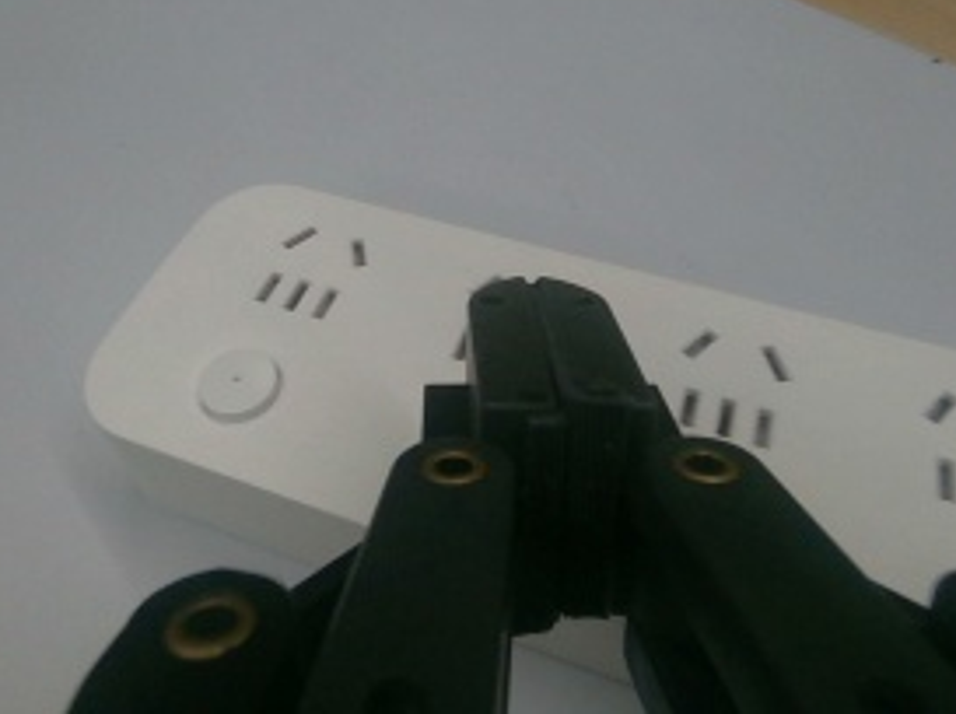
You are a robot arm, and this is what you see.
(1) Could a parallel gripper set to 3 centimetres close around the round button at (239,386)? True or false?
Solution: True
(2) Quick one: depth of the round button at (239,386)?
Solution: 137 millimetres
